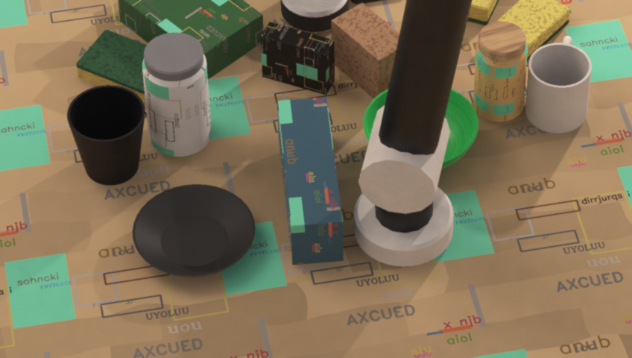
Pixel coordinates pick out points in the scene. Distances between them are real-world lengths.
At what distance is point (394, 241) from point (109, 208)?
0.343 metres

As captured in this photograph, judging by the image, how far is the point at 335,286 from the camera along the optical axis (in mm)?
2824

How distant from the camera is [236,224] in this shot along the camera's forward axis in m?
2.874

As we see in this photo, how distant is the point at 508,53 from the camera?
9.524 feet

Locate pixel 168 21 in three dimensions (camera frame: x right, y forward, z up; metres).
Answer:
(-0.181, 3.047, 0.193)

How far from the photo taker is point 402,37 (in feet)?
8.603

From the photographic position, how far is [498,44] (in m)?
2.912

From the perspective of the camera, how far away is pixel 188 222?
2.886 meters

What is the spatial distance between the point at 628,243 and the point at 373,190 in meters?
0.316

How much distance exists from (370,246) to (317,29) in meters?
0.371

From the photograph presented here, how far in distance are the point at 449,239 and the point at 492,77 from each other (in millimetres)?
212

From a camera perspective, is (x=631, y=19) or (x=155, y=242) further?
(x=631, y=19)

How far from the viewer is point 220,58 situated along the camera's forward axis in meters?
3.040

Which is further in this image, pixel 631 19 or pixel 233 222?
pixel 631 19

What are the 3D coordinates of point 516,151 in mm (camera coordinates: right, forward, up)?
(239, 2959, 33)

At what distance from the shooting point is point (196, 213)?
2894mm

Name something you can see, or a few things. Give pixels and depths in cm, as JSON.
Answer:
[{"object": "jar", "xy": [177, 95], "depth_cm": 287.6}, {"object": "plate", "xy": [194, 230], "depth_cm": 287.7}]
